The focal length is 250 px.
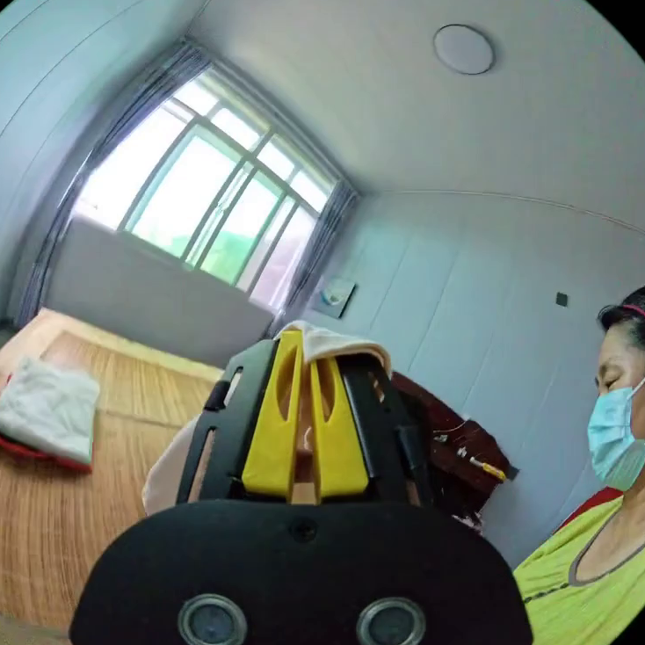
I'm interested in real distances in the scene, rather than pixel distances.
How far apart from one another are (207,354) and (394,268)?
2.304 metres

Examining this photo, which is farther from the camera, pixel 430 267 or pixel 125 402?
pixel 430 267

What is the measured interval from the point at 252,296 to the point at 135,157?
6.663 feet

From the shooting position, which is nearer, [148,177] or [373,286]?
[148,177]

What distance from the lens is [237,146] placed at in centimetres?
222.7

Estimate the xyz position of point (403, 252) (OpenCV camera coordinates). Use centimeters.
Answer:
(91.3, -78.4, 266.0)

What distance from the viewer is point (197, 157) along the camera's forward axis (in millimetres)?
2059

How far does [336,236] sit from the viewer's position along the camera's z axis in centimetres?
333.8

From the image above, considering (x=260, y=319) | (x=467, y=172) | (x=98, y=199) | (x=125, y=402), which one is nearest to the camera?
(x=125, y=402)

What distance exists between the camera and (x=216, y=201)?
2.321 m

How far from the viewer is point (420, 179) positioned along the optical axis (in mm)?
2589

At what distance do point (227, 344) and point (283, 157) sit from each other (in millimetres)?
2402

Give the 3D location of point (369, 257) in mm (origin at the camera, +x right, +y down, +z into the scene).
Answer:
(570, -790, 2927)

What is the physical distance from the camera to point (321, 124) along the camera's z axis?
7.605ft

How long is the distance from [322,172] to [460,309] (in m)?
2.430

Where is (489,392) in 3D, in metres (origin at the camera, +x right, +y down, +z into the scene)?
(1.369, 0.539, 1.714)

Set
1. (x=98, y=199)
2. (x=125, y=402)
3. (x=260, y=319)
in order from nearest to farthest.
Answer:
1. (x=125, y=402)
2. (x=98, y=199)
3. (x=260, y=319)

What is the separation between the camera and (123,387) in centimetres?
94.7

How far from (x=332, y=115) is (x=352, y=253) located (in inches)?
65.23

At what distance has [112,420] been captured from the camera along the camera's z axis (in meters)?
0.707

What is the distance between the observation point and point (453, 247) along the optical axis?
230.2 centimetres

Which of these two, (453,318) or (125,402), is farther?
(453,318)

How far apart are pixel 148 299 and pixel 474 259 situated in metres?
3.172
